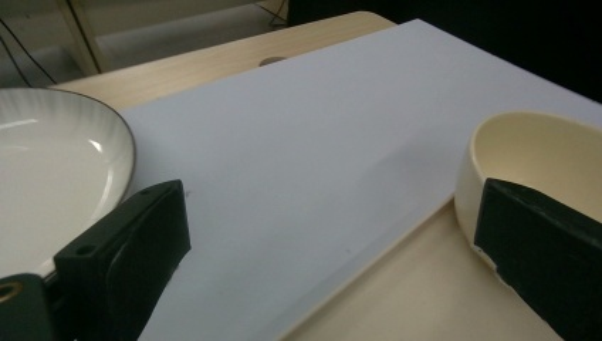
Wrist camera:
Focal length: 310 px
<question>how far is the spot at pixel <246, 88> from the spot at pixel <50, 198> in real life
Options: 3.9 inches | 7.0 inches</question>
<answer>7.0 inches</answer>
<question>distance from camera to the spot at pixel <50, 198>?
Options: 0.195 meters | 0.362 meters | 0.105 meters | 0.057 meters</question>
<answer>0.195 meters</answer>
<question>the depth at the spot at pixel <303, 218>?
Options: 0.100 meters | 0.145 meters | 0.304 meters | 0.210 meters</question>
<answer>0.210 meters</answer>
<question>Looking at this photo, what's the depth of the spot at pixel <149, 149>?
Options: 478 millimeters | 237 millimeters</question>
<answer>237 millimeters</answer>
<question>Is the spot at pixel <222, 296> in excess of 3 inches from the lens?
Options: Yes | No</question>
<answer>Yes</answer>
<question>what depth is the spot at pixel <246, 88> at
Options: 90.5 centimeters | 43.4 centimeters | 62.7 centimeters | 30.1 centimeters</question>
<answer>30.1 centimeters</answer>
